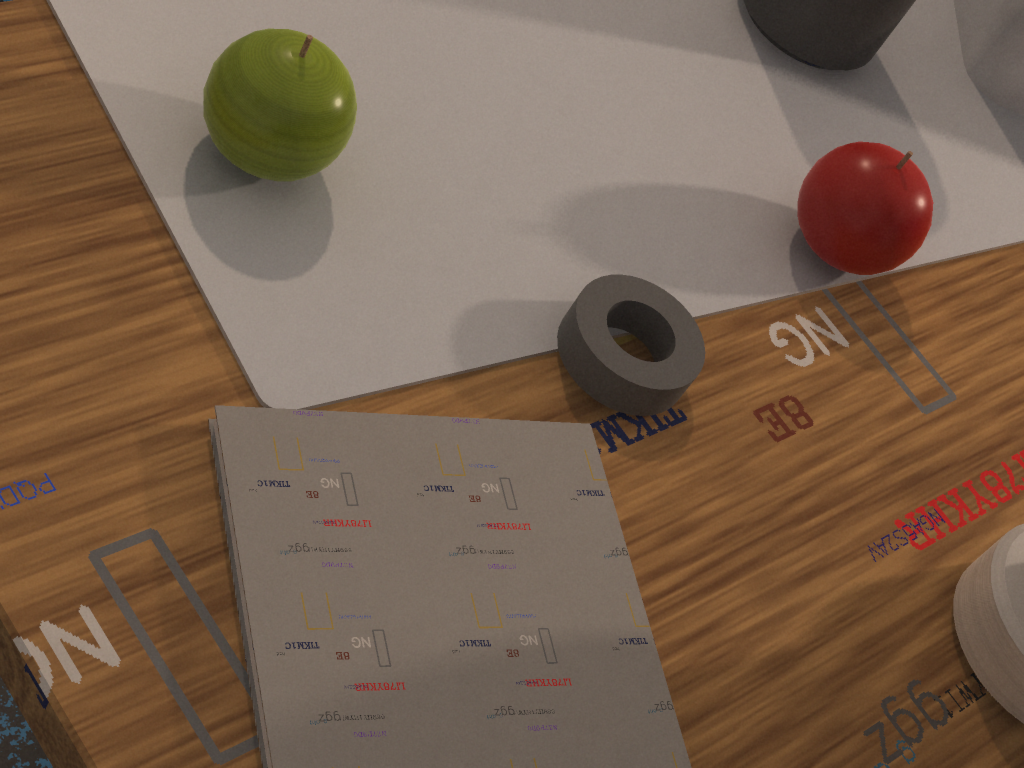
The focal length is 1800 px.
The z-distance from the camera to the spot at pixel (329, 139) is 0.71 meters.
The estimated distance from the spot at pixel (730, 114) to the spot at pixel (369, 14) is 0.19 meters.
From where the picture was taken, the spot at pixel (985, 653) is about 0.73 meters away.
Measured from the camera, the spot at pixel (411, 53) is 0.83 meters away.
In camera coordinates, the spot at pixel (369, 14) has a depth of 0.83 meters.
